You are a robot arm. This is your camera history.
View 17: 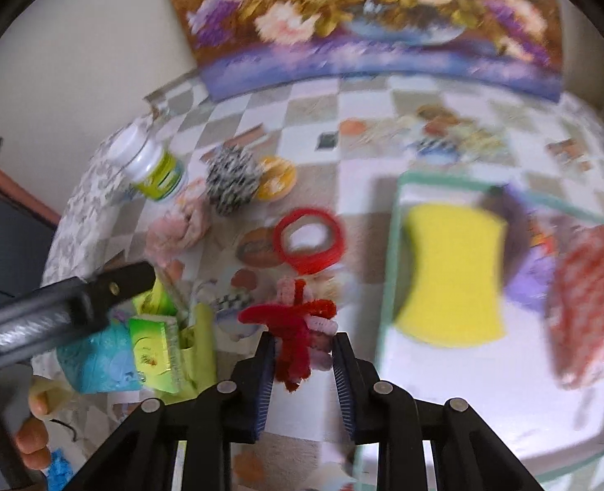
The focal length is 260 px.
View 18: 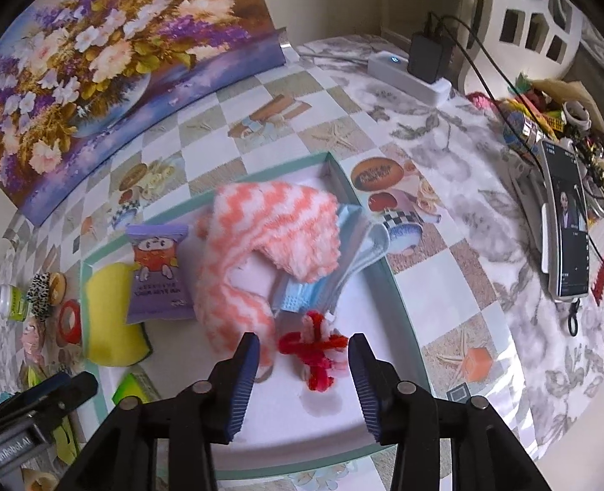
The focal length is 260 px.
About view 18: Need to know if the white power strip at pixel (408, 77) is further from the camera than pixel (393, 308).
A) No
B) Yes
B)
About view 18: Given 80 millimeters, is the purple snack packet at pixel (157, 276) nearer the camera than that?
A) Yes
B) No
B)
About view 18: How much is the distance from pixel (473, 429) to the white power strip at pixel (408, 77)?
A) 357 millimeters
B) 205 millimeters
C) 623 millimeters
A)
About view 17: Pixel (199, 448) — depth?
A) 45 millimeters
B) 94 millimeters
A)
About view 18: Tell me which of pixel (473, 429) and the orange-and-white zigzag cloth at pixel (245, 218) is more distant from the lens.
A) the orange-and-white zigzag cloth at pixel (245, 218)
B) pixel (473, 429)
A)
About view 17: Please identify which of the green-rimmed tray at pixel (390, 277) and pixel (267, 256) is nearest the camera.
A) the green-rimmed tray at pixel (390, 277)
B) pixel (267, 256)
A)
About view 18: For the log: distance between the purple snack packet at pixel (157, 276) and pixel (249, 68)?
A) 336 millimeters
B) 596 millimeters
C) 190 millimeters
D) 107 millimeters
A)
